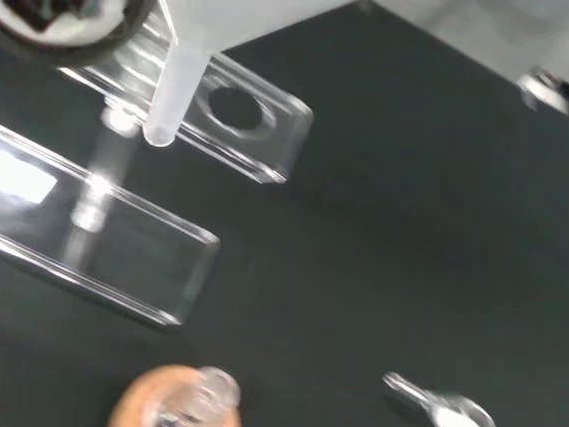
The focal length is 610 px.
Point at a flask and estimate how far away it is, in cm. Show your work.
Location: (187, 418)
Edges: (168, 395), (222, 426)
Span in the image = √((222 − 168)² + (426 − 395)²) = 62 px
Real span ≈ 4.2 cm
Distance = focal length × real span / span in the image = 610 × 4.2 / 62 = 41.3 cm
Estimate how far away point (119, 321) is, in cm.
45.3
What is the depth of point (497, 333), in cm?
62.1
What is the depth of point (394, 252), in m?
0.62
